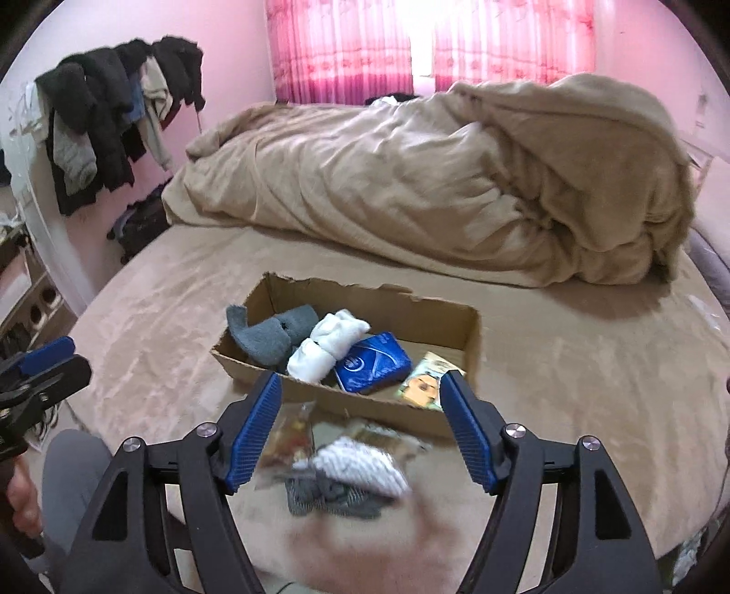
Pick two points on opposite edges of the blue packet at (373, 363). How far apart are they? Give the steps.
Actual size ≈ 7.5 cm
Opposite edges: (336, 378), (404, 351)
Size in pixels = √((404 - 336)² + (378 - 351)²) = 73 px
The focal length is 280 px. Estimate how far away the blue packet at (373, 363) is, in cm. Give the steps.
Depth = focal length · actual size / size in pixels = 280 · 7.5 / 73 = 28.8 cm
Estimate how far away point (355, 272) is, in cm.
44.3
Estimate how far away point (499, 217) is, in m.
0.37
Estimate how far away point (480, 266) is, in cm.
41.8
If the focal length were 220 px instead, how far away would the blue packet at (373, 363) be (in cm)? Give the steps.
Depth = focal length · actual size / size in pixels = 220 · 7.5 / 73 = 22.6 cm
